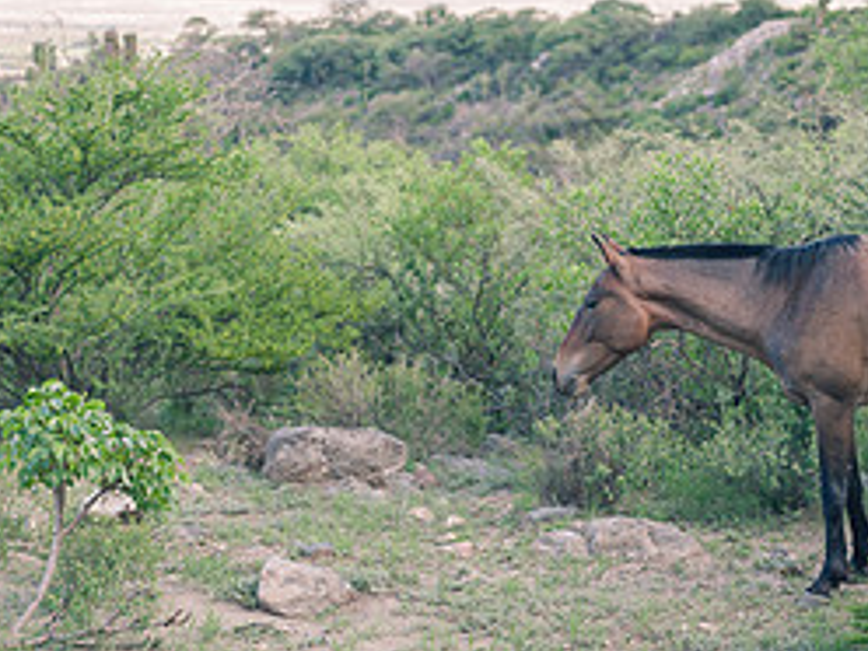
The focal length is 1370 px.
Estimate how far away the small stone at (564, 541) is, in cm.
829.7
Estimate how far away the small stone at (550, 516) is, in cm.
909.4
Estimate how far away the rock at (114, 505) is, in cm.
820.7
